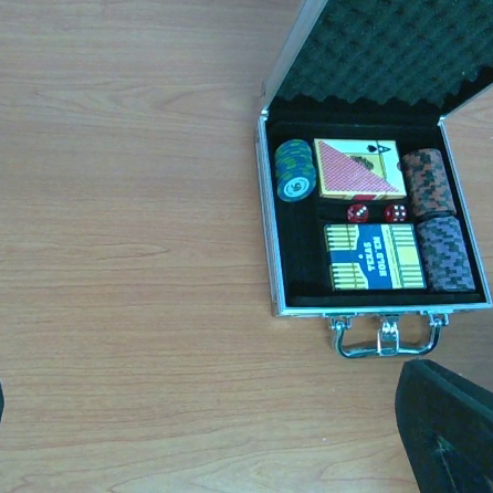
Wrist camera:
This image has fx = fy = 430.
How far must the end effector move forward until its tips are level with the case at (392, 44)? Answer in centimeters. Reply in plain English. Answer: The fingertips would draw even with the case at (392, 44) after a forward move of 32.5 cm.
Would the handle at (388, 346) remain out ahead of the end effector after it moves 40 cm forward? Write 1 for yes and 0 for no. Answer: 0
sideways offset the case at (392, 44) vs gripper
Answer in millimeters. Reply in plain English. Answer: The side-to-side move that centers the gripper on the case at (392, 44) is 164 mm to the right.
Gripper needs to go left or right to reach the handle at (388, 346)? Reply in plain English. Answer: To center on the handle at (388, 346), the arm must translate right.
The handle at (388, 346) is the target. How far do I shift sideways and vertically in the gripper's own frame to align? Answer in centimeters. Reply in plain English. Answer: The in-plane displacement from the gripper axis to the handle at (388, 346) amounts to 17.7 cm to the right and 19.5 cm down.
